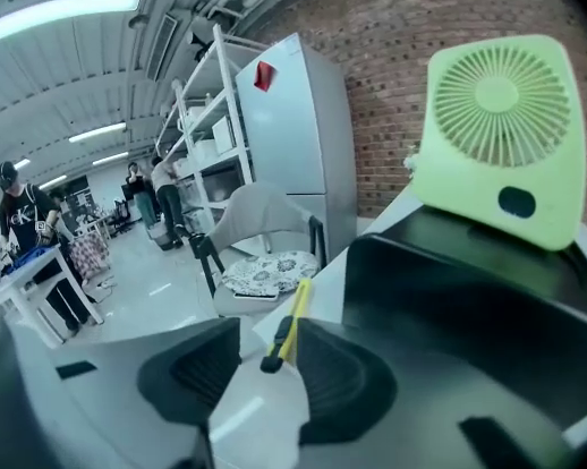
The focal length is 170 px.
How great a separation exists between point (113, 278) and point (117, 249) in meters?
1.804

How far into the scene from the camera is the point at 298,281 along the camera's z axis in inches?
25.04

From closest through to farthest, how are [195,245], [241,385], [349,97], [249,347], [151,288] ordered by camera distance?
[241,385], [249,347], [349,97], [151,288], [195,245]

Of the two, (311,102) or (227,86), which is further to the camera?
(227,86)

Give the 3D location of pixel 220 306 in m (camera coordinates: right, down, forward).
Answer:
(-0.269, 0.273, 0.579)

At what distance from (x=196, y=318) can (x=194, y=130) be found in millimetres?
1828

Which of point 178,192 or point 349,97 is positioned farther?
point 178,192

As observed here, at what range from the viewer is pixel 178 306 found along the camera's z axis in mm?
1178

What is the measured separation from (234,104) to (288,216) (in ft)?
2.877

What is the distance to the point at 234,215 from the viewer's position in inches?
33.57

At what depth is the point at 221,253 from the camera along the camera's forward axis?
2.016 m

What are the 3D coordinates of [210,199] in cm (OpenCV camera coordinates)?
(-95.1, -40.2, 180.4)

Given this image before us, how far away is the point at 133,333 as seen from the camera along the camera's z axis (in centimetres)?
88.4

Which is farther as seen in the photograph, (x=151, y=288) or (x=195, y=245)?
(x=195, y=245)

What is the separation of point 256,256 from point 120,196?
21.445 feet

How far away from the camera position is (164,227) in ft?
7.171

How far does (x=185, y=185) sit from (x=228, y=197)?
823mm

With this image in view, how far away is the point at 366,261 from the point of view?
3.42 inches

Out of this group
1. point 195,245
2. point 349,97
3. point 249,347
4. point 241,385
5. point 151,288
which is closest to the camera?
point 241,385

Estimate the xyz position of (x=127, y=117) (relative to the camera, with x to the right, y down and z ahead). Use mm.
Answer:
(-3726, -2767, 2388)

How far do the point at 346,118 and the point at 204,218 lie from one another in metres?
1.909

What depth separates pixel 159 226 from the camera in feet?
7.042

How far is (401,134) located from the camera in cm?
101.9
